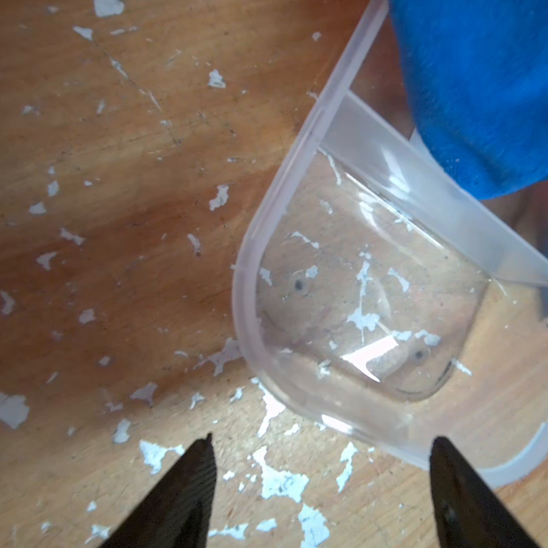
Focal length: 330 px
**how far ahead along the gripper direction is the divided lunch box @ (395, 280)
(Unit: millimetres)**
83 mm

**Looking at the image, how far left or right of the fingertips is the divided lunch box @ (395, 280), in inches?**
1.5 in to the right

